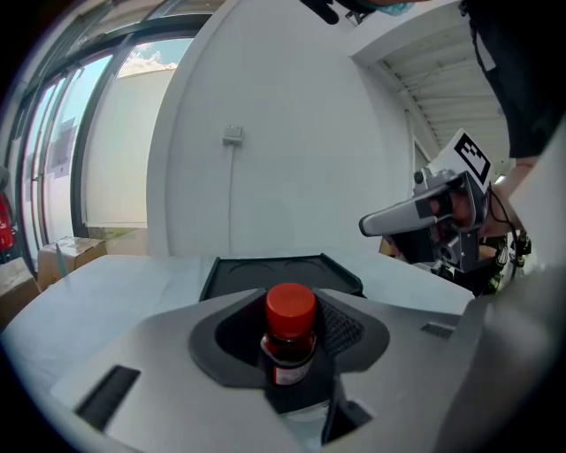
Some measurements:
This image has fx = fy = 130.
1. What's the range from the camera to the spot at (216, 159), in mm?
I'd estimate 538 mm.
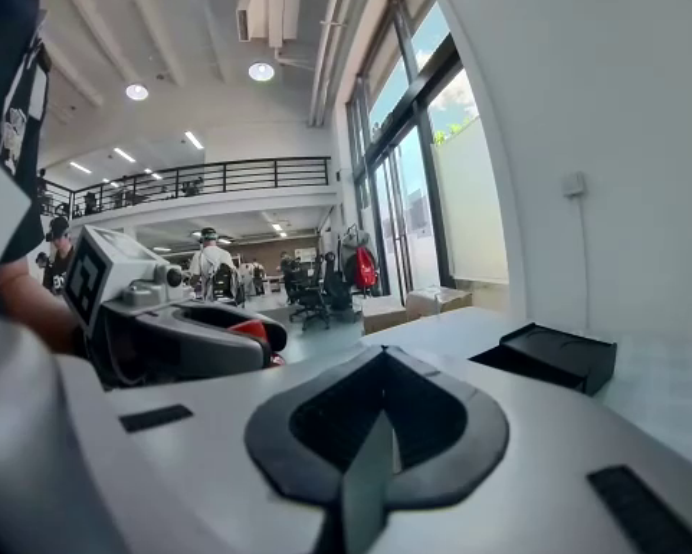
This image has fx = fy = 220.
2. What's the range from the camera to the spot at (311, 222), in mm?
I'd estimate 5128 mm.
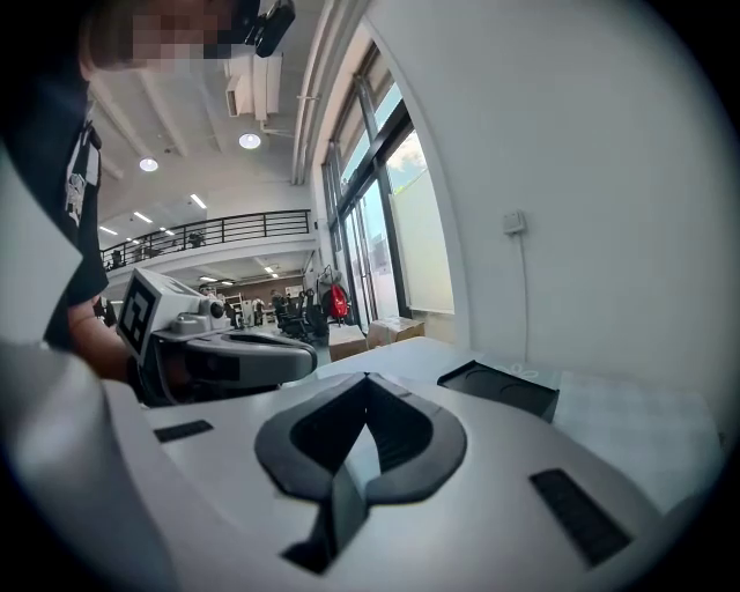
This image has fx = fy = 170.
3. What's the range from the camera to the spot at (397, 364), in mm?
I'd estimate 694 mm.
